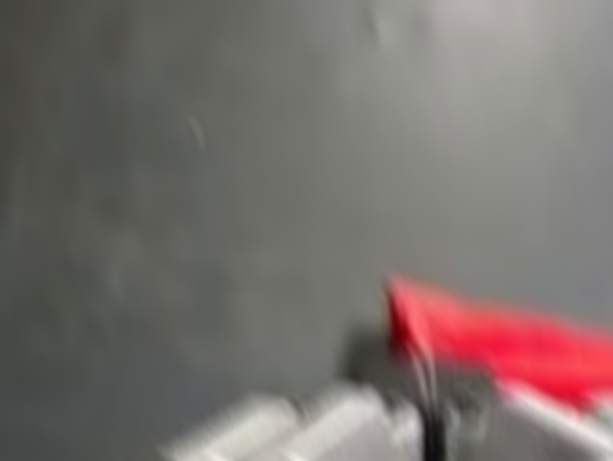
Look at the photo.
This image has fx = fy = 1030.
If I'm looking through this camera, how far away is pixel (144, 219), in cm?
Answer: I'd say 26.4 centimetres.
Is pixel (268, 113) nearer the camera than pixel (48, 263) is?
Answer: No
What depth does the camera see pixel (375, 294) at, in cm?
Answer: 25.6 centimetres.
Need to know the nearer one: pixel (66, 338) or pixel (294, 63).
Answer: Pretty sure it's pixel (66, 338).
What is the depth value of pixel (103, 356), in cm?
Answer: About 23.2 centimetres from the camera.
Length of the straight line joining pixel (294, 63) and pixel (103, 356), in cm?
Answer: Close to 12.6 centimetres.
